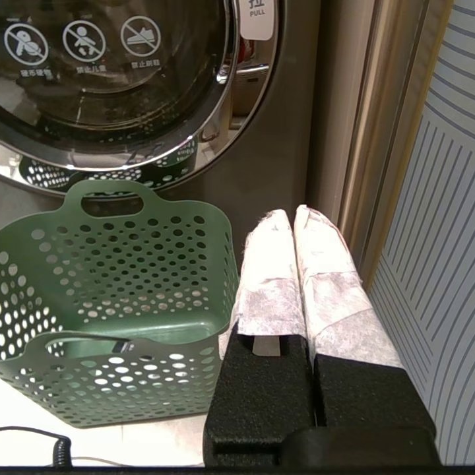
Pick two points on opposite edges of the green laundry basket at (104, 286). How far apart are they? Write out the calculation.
Actual size ≈ 40.1 cm
Edges: (65, 421), (135, 182)
Size in pixels = √((135 - 65)² + (421 - 182)²) = 249 px
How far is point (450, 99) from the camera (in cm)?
30.1
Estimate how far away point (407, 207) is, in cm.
39.0
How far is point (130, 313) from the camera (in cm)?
87.3
